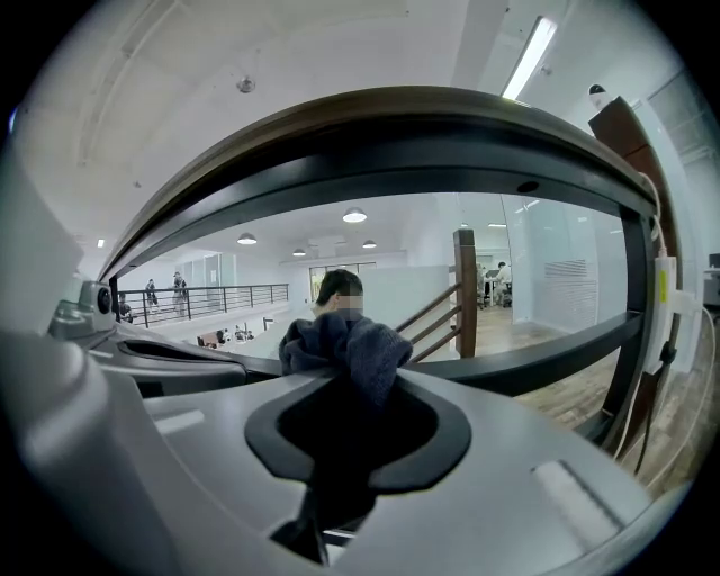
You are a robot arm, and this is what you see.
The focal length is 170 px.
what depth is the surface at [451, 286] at 1.42 metres
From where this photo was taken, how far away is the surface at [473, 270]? 1.30 metres
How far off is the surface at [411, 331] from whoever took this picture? 1.49 metres
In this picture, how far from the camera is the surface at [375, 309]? 1.56 metres
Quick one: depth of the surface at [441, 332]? 1.46 metres
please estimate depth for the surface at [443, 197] 2.36 metres
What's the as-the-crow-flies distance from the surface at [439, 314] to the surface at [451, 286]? 0.28 metres
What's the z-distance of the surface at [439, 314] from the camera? 1.46 metres
